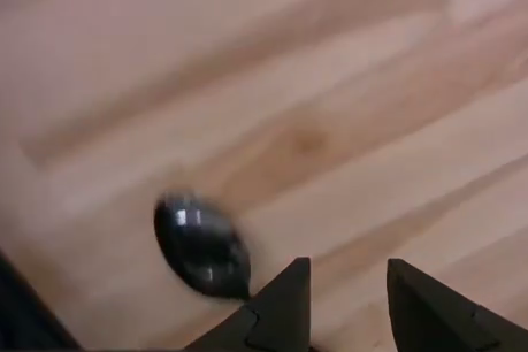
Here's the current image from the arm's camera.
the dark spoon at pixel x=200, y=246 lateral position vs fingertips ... Left 77 mm
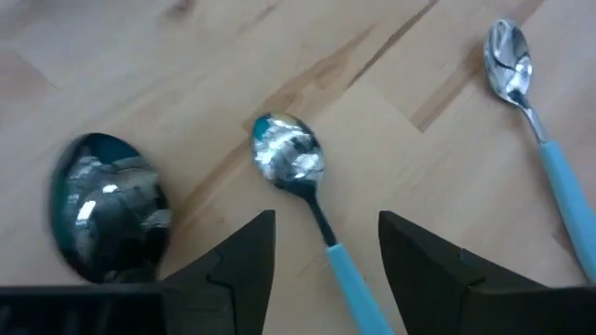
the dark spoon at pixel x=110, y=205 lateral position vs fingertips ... Left 85 mm
